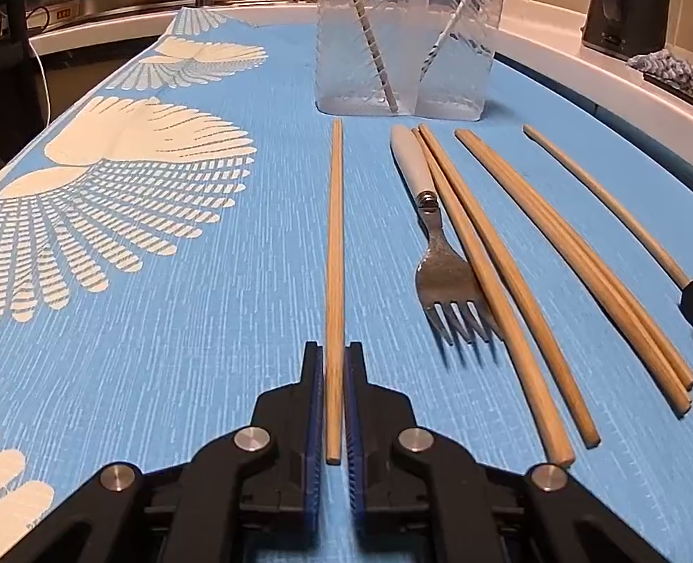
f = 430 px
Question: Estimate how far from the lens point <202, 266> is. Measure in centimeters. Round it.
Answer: 17 centimeters

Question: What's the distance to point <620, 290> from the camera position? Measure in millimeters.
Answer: 159 millimeters

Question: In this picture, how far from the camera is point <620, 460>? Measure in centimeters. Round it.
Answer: 10 centimeters

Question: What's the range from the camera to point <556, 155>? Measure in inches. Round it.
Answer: 11 inches

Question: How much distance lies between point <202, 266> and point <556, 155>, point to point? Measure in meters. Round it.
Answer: 0.25 meters

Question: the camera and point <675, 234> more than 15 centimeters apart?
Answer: yes

